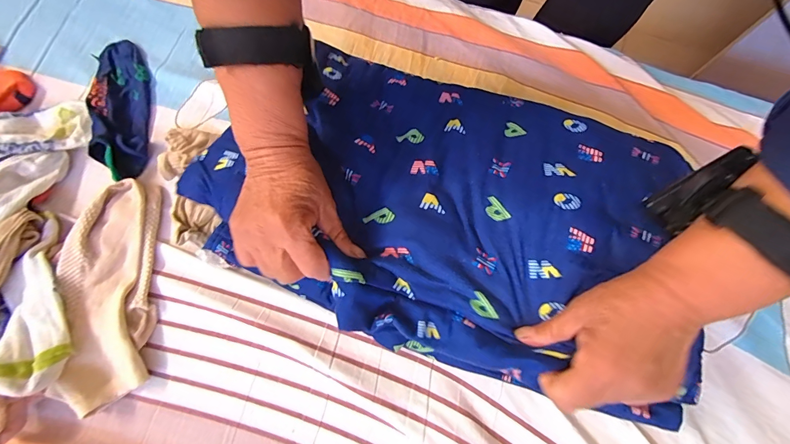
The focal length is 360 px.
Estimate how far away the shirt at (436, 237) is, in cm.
30.9
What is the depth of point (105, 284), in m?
0.354
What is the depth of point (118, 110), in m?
0.407
